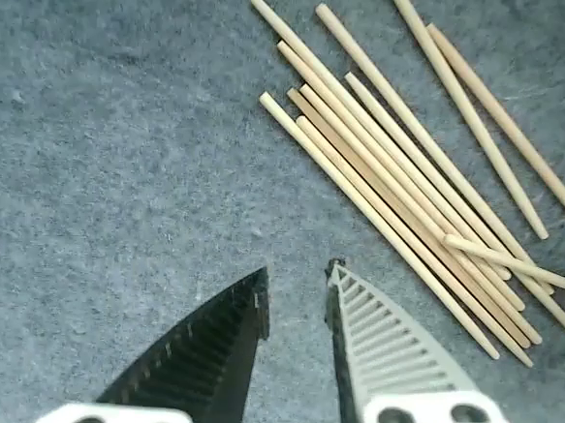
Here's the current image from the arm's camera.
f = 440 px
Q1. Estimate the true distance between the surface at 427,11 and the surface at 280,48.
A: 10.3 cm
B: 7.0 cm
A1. B

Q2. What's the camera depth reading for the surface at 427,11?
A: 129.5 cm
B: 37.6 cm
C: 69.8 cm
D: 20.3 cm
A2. D

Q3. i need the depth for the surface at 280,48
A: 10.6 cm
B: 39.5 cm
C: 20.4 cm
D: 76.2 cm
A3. C

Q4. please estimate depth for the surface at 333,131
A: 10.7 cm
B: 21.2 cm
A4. B

